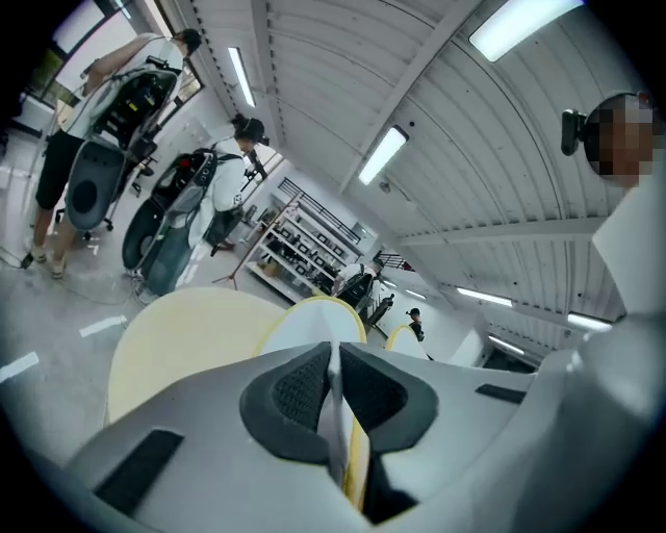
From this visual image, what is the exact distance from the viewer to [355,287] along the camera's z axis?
2002 mm

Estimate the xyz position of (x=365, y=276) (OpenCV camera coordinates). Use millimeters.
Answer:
(392, 136, 2013)

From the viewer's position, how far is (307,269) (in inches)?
135.50

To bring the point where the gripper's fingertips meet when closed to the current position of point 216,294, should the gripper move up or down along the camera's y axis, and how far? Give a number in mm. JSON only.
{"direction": "down", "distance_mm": 66}

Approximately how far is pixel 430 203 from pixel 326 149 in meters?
2.214

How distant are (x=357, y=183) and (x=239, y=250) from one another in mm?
3226

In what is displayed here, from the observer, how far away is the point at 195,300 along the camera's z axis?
0.439m

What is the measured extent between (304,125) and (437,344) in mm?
6827

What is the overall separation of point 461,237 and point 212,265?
4111 mm

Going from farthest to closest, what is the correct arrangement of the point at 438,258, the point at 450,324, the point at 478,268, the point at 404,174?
the point at 450,324 > the point at 438,258 > the point at 478,268 > the point at 404,174

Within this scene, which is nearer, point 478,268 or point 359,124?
point 359,124

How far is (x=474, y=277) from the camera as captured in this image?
287.6 centimetres

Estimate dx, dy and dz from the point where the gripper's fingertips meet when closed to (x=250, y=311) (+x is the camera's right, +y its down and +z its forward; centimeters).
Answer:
(-40.0, 15.8, 54.9)

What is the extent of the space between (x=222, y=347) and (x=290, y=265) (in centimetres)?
298.4

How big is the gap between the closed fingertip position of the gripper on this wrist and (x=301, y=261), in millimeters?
3400

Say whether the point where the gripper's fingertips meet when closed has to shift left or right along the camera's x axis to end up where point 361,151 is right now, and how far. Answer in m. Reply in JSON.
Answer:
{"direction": "right", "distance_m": 0.371}

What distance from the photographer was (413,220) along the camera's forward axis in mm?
2942

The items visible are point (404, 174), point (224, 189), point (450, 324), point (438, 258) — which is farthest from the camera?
point (450, 324)

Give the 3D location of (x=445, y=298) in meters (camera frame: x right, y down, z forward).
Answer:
(3.622, 1.065, 4.512)

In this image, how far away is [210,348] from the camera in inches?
13.48

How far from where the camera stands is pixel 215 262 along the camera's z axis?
2.463 meters

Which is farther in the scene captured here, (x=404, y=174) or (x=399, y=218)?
(x=399, y=218)

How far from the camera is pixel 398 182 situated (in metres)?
2.355

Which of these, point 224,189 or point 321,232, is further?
point 321,232

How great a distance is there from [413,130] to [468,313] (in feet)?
17.111

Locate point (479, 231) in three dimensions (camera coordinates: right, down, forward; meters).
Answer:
(2.080, -0.498, 1.790)

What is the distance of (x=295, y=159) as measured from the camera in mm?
3457
